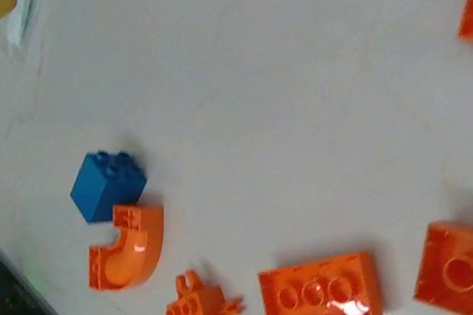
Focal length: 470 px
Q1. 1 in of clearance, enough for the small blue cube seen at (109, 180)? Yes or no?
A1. no

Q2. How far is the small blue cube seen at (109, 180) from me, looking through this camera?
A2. 305 mm

